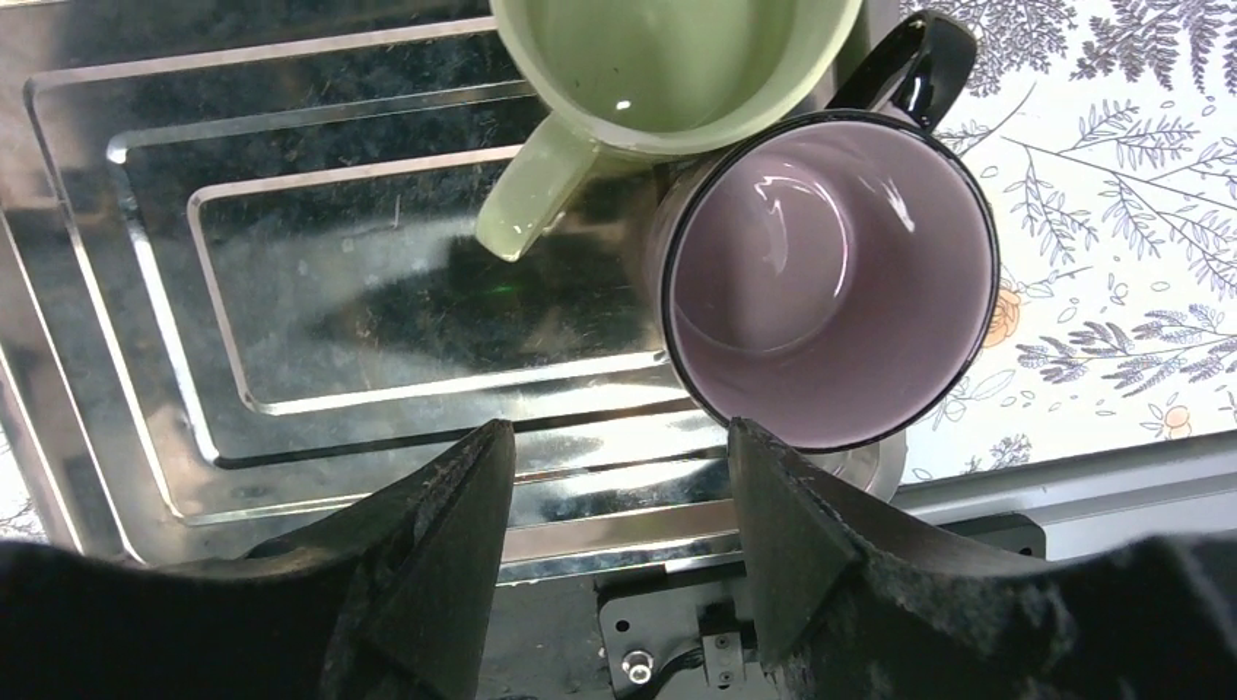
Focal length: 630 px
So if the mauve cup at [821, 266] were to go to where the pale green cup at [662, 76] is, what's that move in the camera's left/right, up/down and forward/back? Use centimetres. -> 6.4 cm left / 6.6 cm up / 2.1 cm back
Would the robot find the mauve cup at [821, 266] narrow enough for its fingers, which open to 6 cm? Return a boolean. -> False
